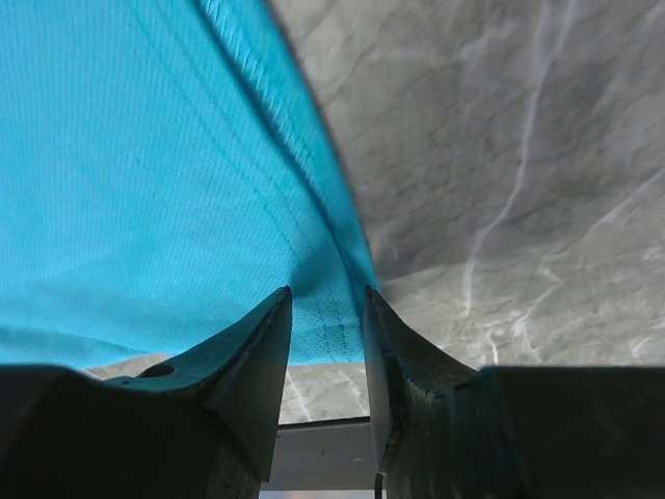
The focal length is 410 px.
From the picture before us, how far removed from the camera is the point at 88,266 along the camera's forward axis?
0.170 m

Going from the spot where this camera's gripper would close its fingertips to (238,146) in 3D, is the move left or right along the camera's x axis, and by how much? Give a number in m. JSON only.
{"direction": "left", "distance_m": 0.025}

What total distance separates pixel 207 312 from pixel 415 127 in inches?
4.66

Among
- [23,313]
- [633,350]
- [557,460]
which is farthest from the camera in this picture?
[23,313]

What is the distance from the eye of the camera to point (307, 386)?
0.752ft

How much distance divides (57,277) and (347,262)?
0.430 feet

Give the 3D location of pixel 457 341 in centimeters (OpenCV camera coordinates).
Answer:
(5.1, 4.1, 17.8)

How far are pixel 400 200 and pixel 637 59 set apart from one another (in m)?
0.067

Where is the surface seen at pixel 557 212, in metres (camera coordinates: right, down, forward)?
(0.066, -0.011, 0.124)

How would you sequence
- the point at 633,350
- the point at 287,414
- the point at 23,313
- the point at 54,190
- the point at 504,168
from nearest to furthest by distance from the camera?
1. the point at 504,168
2. the point at 54,190
3. the point at 633,350
4. the point at 23,313
5. the point at 287,414

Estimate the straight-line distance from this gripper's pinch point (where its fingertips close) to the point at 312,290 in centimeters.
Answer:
0.9

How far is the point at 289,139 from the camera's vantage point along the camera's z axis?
4.57 inches

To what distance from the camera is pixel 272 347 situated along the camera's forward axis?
0.377 ft

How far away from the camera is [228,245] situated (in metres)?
0.150

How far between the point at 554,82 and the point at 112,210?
5.72 inches

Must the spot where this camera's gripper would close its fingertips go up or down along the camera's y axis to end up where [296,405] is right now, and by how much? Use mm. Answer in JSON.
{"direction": "down", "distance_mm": 79}

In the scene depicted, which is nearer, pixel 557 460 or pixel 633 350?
pixel 557 460

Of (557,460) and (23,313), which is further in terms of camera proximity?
(23,313)

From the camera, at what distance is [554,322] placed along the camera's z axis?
6.31 inches

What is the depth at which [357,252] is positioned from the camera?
0.476ft

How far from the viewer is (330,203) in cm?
13.1

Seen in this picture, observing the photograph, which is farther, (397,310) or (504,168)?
(397,310)

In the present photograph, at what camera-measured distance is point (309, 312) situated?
0.164 metres

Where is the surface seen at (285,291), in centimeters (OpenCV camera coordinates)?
(-1.9, 1.5, 14.2)

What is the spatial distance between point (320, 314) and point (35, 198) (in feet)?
0.376

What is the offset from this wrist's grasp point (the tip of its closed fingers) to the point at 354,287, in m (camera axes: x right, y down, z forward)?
(0.011, -0.003, 0.005)

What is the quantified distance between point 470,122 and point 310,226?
5.9 cm
